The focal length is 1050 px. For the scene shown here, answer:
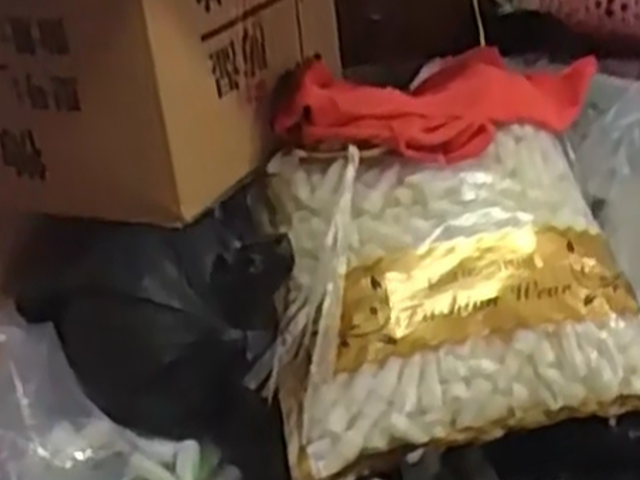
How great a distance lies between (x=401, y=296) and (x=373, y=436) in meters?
0.077

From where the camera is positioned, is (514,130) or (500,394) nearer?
(500,394)

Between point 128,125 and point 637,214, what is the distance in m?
0.320

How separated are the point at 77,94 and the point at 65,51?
0.023 m

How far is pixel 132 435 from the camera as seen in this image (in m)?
0.601

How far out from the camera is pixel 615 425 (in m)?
0.600

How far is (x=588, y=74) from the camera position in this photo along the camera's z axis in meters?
0.713

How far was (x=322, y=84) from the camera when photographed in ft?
2.095

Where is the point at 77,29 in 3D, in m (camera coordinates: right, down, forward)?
(-0.123, -0.108, 0.559)

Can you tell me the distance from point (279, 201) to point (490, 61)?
18.1cm

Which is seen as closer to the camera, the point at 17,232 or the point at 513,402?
the point at 513,402

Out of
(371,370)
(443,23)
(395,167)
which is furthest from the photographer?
(443,23)

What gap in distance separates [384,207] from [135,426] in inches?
7.33

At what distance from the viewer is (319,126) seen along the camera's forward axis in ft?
2.086

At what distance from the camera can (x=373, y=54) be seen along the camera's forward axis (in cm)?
98.7

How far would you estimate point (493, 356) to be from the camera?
56.9cm

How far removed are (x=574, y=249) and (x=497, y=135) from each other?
8.9cm

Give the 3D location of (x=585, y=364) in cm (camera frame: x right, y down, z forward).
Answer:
(15.1, 7.1, 58.1)

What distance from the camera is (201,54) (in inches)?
23.15

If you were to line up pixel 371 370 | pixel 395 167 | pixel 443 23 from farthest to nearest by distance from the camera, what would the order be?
pixel 443 23 → pixel 395 167 → pixel 371 370

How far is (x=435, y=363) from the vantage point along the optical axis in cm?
56.5

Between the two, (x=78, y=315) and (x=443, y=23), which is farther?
(x=443, y=23)

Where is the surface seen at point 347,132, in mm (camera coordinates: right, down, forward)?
(17, -65, 632)
